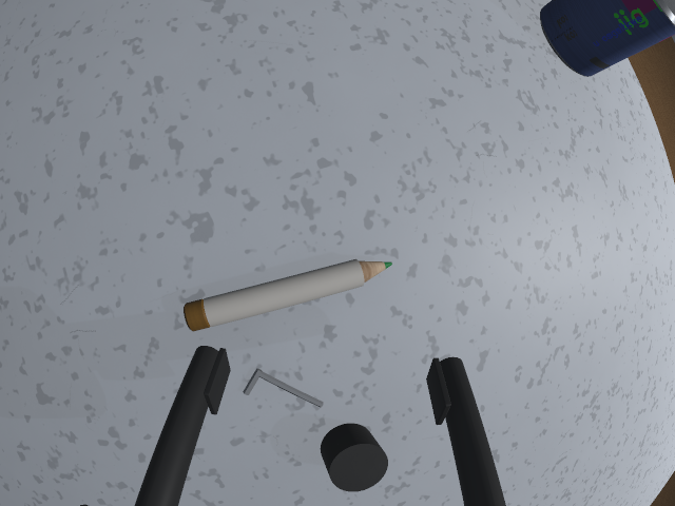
[request] What's the range from the camera to pixel [537, 370]?
A. 27.9 centimetres B. 19.0 centimetres C. 40.9 centimetres D. 12.9 centimetres
[reply] B.
[request] Distance of the marker located at [280, 293] from the lens?
A. 25.0 centimetres B. 4.6 centimetres C. 14.2 centimetres D. 8.1 centimetres
[reply] C.
[request] Distance of pixel [522, 336] from the lens?
A. 18.7 centimetres B. 36.4 centimetres
[reply] A.
[request] Report the depth value at the cap located at [353, 458].
A. 13.7 centimetres B. 27.4 centimetres C. 54.7 centimetres
[reply] A.
[request] From the camera's point of view, how much farther is pixel [557, 37] than the hex key located at [281, 385]?
A. 4.3 centimetres B. 18.6 centimetres C. 2.0 centimetres D. 8.9 centimetres
[reply] A.
[request] What's the depth of the can located at [604, 30] in this frame?
A. 15.5 centimetres B. 28.1 centimetres C. 51.1 centimetres
[reply] A.
[request] Which one is closer to the lens, pixel [30, 151] or pixel [613, 235], in this image?
A. pixel [30, 151] B. pixel [613, 235]
[reply] A.
[request] Say the depth of pixel [373, 41].
A. 9.9 centimetres B. 17.0 centimetres
[reply] B.
